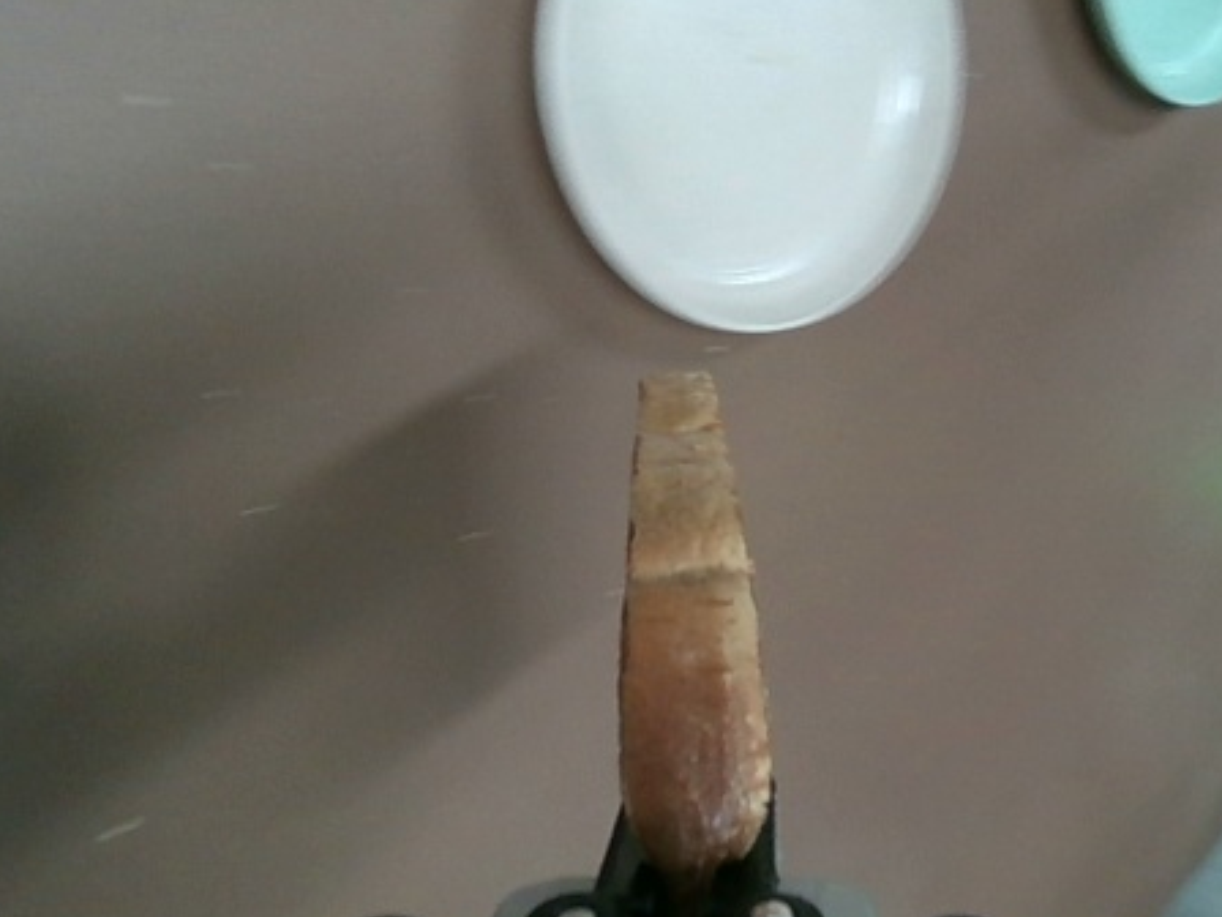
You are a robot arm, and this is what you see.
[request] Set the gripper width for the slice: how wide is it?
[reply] 0.017 meters
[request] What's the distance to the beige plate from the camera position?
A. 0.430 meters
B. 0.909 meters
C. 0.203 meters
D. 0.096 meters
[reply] A
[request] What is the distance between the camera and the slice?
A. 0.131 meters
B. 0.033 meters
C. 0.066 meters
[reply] A
